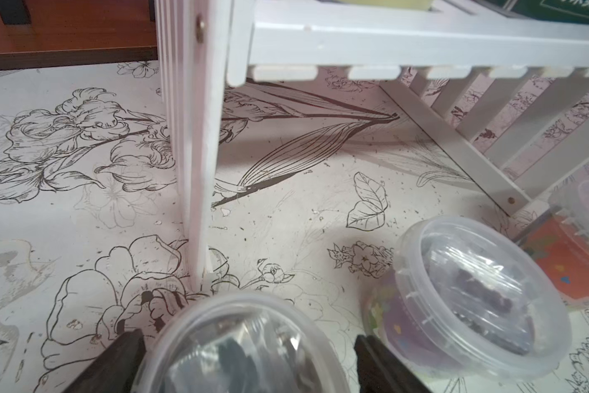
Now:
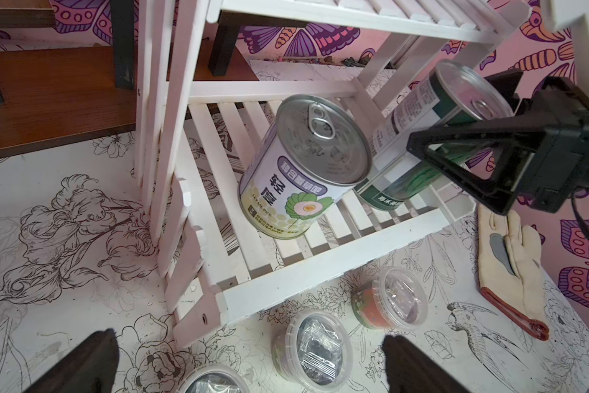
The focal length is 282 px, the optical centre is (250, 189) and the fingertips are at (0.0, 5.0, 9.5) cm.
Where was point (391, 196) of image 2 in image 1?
out of view
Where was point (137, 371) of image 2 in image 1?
[122, 312]
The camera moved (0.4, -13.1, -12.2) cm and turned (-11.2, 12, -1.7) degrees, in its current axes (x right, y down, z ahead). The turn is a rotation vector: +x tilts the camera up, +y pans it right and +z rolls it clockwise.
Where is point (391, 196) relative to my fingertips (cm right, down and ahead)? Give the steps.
In image 1: out of view, so can't triangulate
Depth ≈ 27.6 cm
Right of the camera = (x − centre x) × depth / focal length = (391 − 250) × 27.6 / 282 = 13.8 cm
Down from the camera = (y − centre y) × depth / focal length = (196 − 189) × 27.6 / 282 = 0.7 cm
Offset = (right, down, depth) − fingertips = (13.8, 0.7, 27.6) − (0.0, 5.0, 9.5) = (13.8, -4.3, 18.1) cm
If I closed now, would that point be between the fingertips? no
